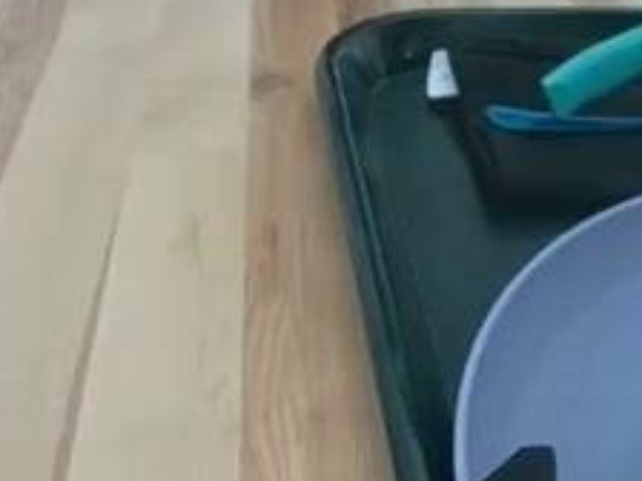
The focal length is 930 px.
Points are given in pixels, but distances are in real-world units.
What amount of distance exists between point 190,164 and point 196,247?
2.26 inches

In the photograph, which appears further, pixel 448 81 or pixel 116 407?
pixel 448 81

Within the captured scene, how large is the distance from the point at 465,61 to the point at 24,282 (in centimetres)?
22.8

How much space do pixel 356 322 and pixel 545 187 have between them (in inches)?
4.10

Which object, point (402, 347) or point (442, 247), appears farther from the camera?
point (442, 247)

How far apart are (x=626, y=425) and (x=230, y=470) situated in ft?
0.37

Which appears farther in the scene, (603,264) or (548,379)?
(603,264)

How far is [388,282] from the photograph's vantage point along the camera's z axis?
317 millimetres

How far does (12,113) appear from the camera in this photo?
0.44 m

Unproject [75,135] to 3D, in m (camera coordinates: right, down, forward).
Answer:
(-0.095, -0.041, 0.419)

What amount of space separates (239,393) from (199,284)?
5.6 cm

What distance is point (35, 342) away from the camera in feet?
1.02

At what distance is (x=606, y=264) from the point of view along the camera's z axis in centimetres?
29.6

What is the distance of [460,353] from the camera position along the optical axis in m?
0.29

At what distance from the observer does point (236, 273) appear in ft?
1.10

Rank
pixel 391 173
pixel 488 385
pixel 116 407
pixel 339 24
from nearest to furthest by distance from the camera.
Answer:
pixel 488 385
pixel 116 407
pixel 391 173
pixel 339 24

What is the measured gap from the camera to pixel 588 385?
27.0cm

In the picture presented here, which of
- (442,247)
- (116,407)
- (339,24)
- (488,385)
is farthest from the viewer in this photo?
(339,24)

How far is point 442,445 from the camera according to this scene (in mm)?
258

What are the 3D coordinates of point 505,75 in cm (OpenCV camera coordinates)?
(8.8, -7.9, 44.6)

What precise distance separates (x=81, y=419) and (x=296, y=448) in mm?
61

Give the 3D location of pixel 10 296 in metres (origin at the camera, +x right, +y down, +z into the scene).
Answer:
(-0.096, 0.019, 0.332)

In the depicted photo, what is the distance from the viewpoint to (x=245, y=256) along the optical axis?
0.34m
